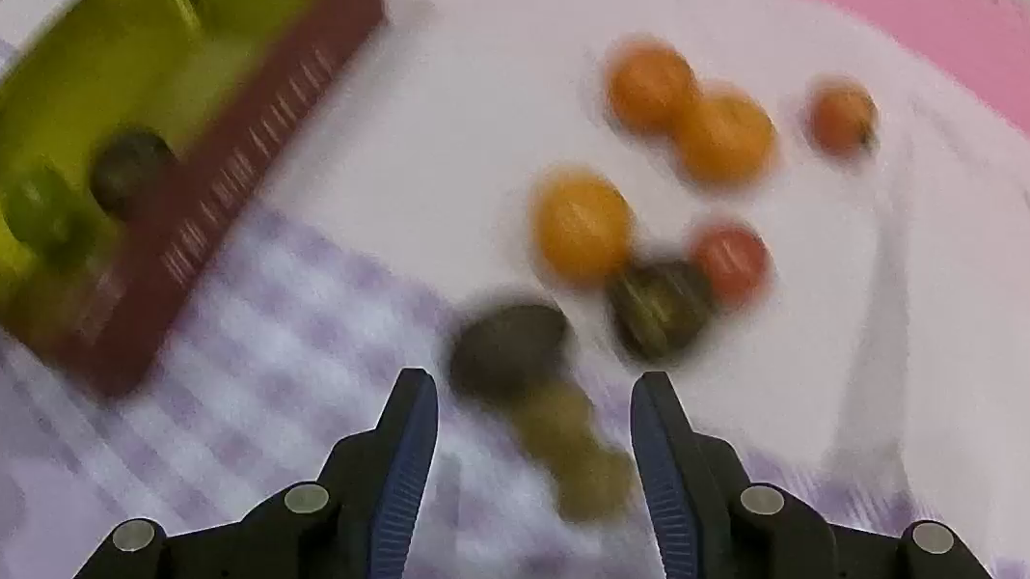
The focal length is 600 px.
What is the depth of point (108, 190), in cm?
20.2
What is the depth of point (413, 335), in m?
0.20
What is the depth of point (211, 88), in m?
0.26
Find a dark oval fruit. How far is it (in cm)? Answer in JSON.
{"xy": [509, 342], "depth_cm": 16.9}
